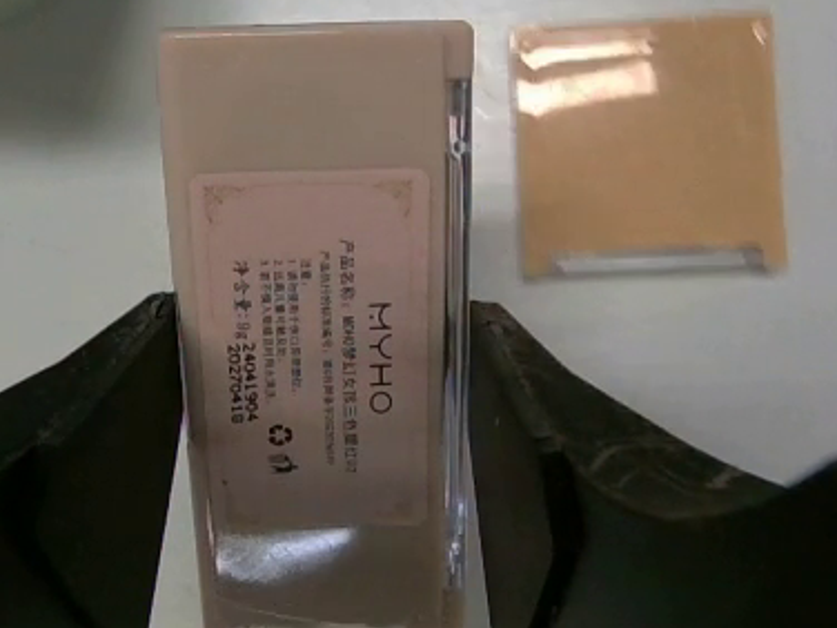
Could you tell me the width of the tan square?
A) 21.8 cm B) 12.0 cm C) 6.6 cm D) 39.4 cm
Answer: C)
